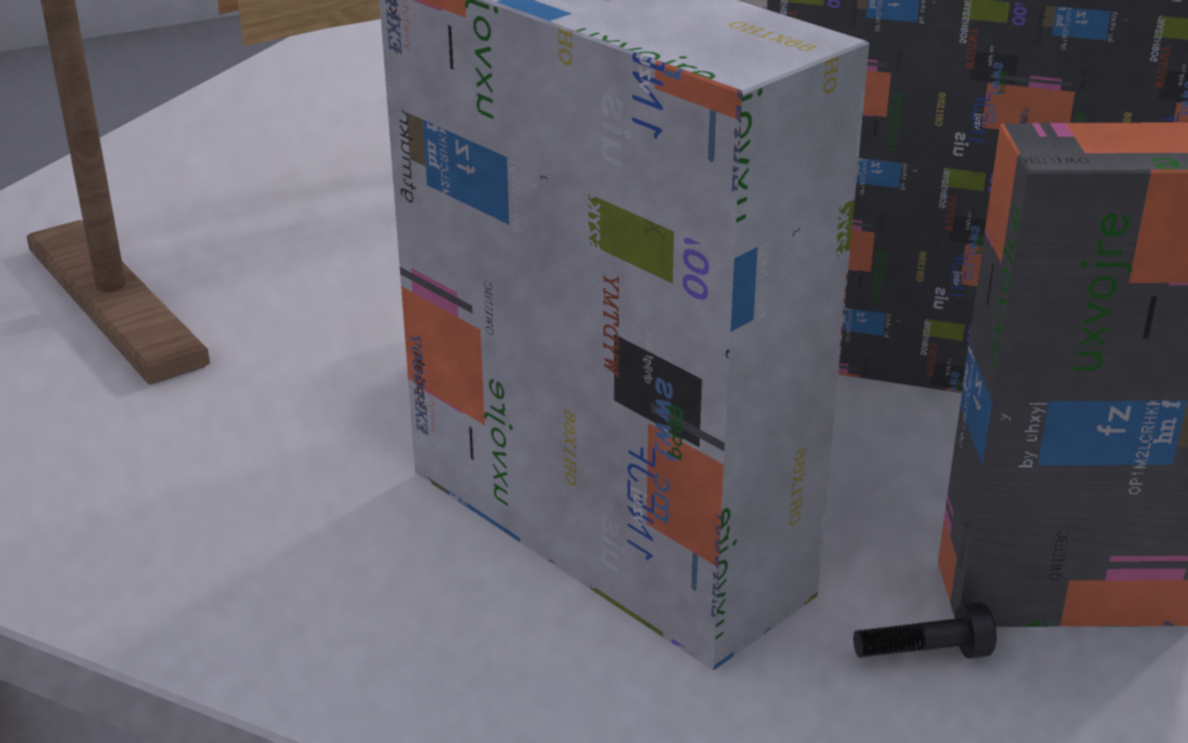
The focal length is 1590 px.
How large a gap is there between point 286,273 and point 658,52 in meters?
0.383

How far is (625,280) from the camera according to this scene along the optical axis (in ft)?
1.676

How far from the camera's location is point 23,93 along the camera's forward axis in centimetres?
315.6

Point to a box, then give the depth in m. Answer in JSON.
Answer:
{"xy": [630, 289], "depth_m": 0.511}

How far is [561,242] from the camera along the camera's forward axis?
52.8 cm

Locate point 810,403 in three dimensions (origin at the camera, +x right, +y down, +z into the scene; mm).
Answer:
(73, 11, 533)

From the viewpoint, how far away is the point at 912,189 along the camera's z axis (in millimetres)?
666

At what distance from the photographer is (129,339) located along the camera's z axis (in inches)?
28.65

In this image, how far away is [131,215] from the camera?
2.830 ft

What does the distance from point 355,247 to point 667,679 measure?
1.177ft

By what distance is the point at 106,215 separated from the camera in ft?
2.449

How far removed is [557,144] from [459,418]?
0.145 meters

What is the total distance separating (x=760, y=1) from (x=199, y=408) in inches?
22.23

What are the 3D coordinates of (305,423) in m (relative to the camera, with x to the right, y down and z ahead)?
(-0.125, 0.023, 0.690)

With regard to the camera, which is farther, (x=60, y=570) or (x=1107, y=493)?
(x=60, y=570)

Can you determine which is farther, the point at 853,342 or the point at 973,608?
the point at 853,342

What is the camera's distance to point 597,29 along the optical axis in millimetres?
486
